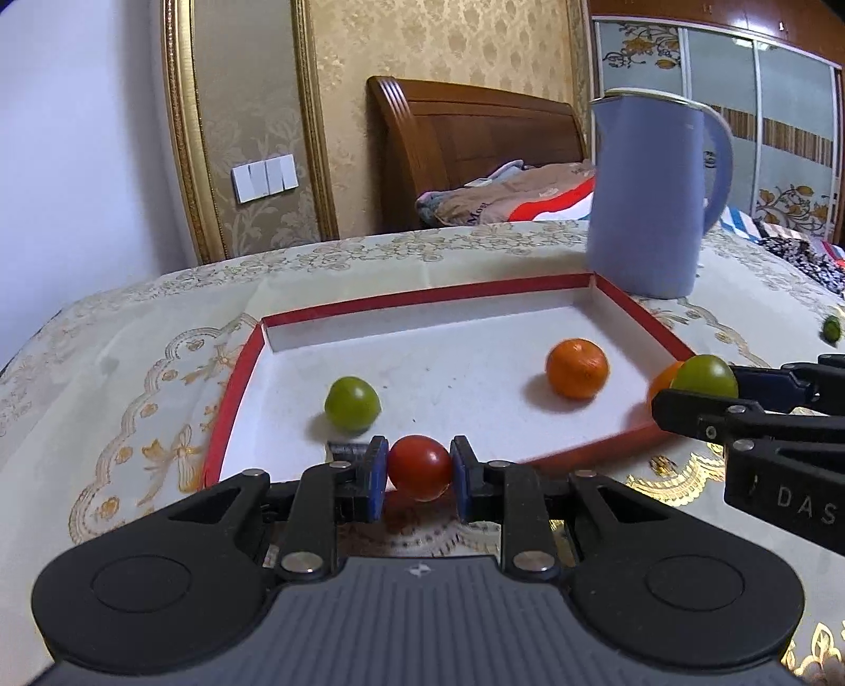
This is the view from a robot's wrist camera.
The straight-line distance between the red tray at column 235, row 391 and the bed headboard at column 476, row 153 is 1422 mm.
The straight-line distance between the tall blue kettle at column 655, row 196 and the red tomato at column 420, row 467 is 393 mm.
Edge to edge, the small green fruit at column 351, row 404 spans 35 mm.
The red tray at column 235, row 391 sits 253 mm from the camera.
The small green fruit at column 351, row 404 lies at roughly 240 mm from the camera.
